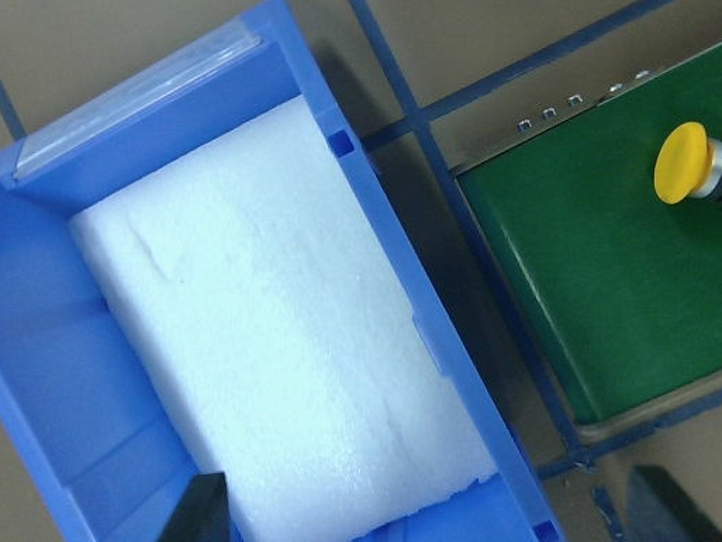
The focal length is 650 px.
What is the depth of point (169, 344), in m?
0.396
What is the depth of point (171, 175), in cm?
39.5
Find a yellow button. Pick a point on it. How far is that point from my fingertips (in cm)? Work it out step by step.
Where the fingertips would meet: at (421, 485), depth ≈ 16.0 cm
Yellow button: at (684, 158), depth ≈ 31.5 cm
Forward = object depth - fingertip depth = 31.5 - 16.0 = 15.5 cm
Right of the fingertips ≈ 13.9 cm
Down from the fingertips ≈ -10.3 cm
Total distance = √(forward² + right² + down²) = √(15.5² + 13.9² + (-10.3)²) = 23.2 cm
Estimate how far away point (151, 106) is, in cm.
36.1
